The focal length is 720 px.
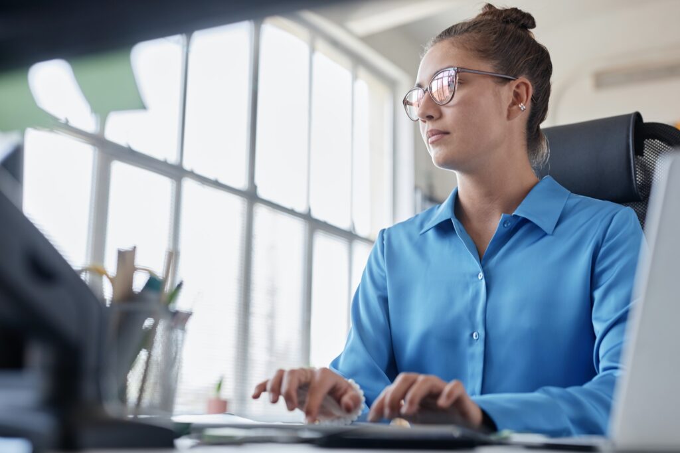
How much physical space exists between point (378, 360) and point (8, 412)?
105 cm

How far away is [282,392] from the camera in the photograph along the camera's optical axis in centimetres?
103

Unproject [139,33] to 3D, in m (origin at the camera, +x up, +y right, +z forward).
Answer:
(0.08, -0.09, 0.32)

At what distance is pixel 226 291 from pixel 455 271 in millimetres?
3155

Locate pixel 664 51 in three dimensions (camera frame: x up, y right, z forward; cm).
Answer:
(146, 270, 601)

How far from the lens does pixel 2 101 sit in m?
0.43

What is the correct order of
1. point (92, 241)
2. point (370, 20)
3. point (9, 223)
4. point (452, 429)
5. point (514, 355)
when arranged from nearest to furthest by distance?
1. point (9, 223)
2. point (452, 429)
3. point (514, 355)
4. point (92, 241)
5. point (370, 20)

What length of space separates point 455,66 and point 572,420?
0.82m

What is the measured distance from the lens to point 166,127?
4.16 metres

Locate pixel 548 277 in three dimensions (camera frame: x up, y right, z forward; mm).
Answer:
(-95, 386, 1338)

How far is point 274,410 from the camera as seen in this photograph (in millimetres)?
4969

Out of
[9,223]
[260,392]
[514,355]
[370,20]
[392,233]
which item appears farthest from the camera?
[370,20]

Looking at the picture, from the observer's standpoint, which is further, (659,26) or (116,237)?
(659,26)

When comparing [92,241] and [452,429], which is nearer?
[452,429]

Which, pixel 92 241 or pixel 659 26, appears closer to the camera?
pixel 92 241

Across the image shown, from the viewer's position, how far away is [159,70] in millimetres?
4105

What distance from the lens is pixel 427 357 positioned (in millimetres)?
1422

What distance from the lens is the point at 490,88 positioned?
5.08ft

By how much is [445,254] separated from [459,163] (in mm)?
191

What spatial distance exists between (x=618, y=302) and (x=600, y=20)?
574cm

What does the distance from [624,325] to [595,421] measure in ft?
0.74

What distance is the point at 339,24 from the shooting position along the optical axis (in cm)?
540

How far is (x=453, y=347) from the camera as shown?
1396mm
